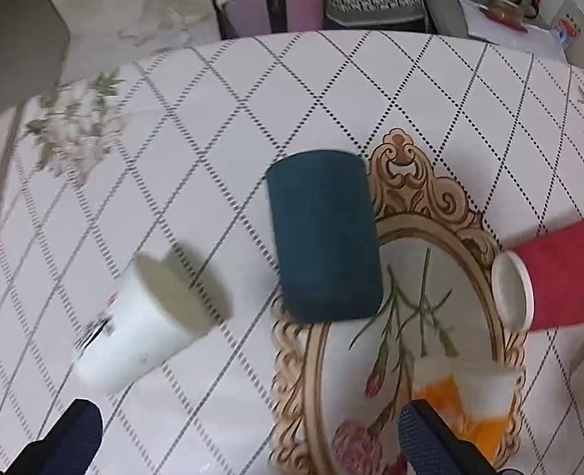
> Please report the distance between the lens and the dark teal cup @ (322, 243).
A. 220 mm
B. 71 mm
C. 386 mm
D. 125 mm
A
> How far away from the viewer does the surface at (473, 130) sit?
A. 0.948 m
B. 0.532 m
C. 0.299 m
C
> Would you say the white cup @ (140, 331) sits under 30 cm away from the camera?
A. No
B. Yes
B
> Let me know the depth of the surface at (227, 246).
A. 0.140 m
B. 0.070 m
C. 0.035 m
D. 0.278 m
D
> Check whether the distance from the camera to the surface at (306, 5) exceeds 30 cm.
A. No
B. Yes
B
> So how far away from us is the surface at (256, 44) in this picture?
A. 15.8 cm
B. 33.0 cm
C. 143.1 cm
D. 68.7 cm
B
